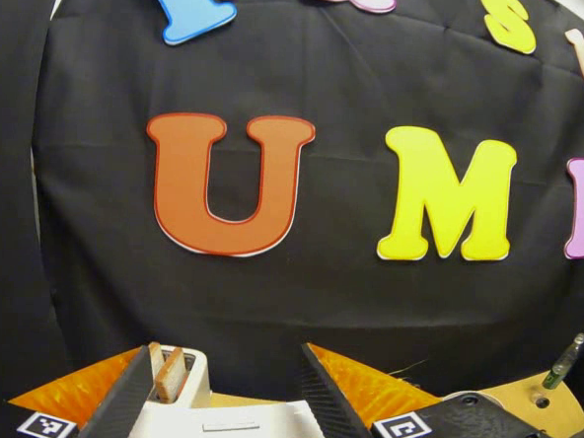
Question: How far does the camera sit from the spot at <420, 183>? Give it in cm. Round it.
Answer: 58 centimeters

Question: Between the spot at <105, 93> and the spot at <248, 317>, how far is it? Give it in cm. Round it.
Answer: 58 centimeters

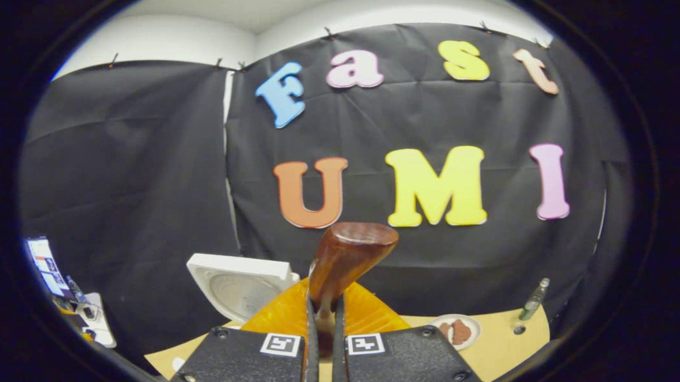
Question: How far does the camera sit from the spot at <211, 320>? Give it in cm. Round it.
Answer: 72 centimeters

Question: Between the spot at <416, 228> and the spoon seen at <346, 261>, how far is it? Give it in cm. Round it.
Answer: 67 centimeters

